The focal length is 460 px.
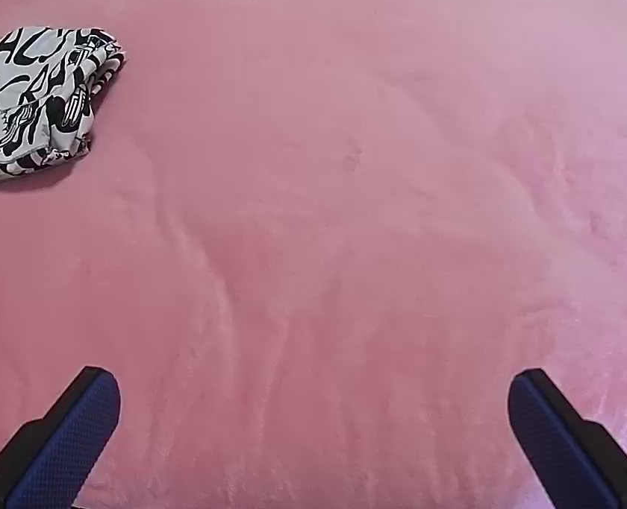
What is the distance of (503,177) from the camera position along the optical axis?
0.600 metres

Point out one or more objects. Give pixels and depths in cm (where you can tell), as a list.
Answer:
- pink bed [369, 143]: 62.6 cm
- black-and-white patterned garment [22, 109]

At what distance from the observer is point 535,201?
57.8cm

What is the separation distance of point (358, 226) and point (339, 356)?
16.4 cm

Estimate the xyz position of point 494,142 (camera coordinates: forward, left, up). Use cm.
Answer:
(63.3, -26.7, 16.6)

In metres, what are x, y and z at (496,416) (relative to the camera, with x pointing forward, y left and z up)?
(0.434, -0.189, -0.170)

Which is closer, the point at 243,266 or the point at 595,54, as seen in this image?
the point at 243,266

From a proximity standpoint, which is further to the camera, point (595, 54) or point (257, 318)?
point (595, 54)

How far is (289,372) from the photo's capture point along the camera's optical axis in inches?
18.72

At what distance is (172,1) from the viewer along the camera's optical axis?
0.838 m

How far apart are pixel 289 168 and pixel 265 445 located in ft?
1.146

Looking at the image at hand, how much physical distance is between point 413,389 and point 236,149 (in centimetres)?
38.9

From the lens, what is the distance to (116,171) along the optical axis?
24.11 inches

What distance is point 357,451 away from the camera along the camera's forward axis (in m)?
0.430

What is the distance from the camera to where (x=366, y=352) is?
1.576 ft

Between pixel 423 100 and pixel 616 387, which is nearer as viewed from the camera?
pixel 616 387

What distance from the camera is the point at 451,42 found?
2.467 feet

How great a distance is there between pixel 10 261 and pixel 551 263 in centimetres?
72.4
